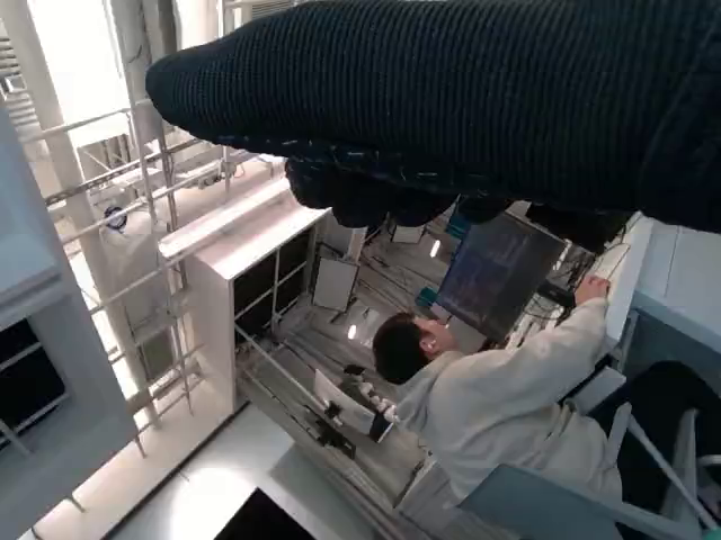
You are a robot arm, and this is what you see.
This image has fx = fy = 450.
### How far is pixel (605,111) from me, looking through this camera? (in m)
Approximately 0.057 meters.

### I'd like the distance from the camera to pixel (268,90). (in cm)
Close to 7.7 centimeters.

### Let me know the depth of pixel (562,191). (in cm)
About 6.4 centimeters from the camera.

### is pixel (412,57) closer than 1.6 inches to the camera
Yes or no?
no

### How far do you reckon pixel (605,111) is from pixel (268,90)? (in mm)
About 52 millimeters apart.

